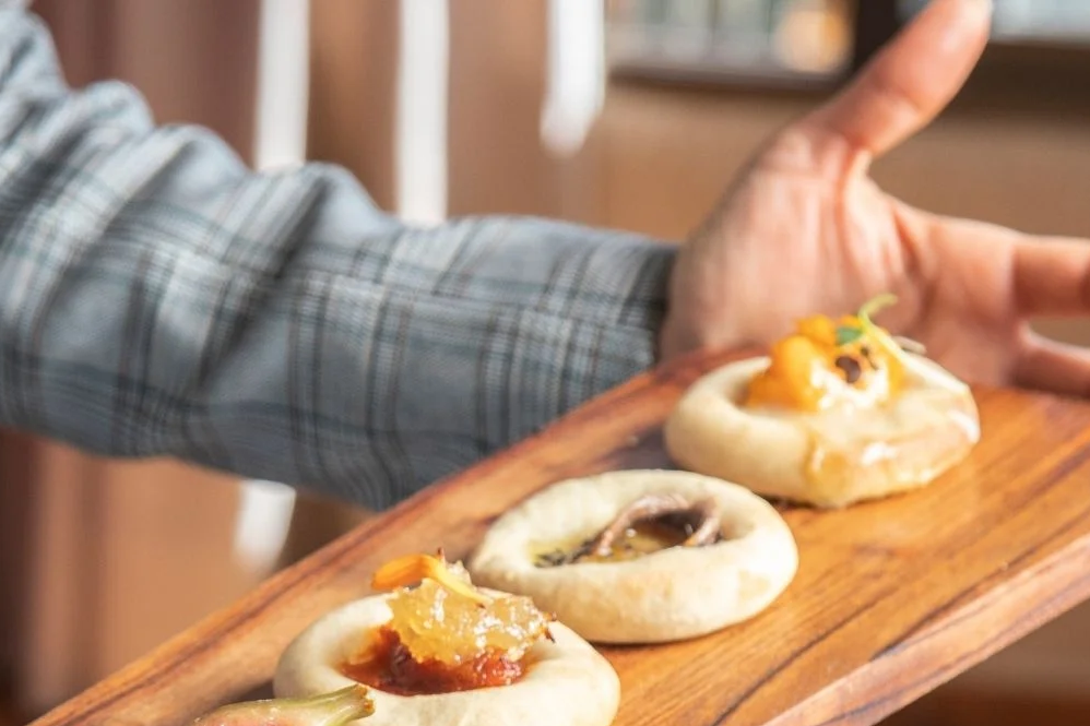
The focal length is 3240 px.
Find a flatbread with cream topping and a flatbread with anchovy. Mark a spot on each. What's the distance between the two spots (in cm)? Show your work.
Flatbread with cream topping: at (827, 417), depth ≈ 96.2 cm
Flatbread with anchovy: at (641, 554), depth ≈ 92.5 cm
Gap in the image plane ≈ 7.1 cm
Depth gap = 96.2 - 92.5 = 3.7 cm
Straight-line distance = sqrt(gap in the image plane^2 + depth gap^2) = sqrt(7.1^2 + 3.7^2) = 8.0 cm
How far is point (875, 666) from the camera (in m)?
0.851
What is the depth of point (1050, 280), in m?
1.010
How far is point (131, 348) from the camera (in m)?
1.040
